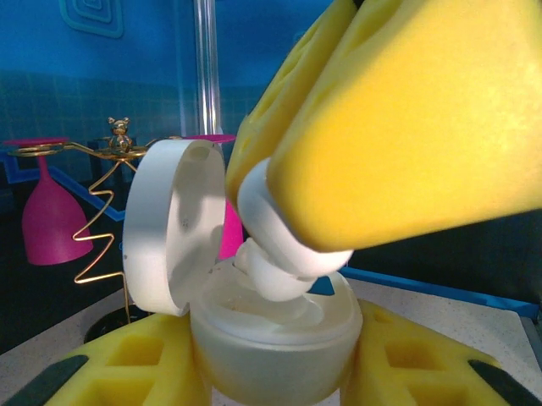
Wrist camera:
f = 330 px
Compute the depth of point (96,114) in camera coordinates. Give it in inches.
23.0 inches
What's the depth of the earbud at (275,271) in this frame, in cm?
6.1 centimetres
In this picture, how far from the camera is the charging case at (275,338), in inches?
2.3 inches
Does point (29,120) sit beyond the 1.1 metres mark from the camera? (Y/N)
N
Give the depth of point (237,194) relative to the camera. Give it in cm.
5.9 centimetres
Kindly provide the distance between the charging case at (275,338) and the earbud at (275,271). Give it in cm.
1.2 centimetres
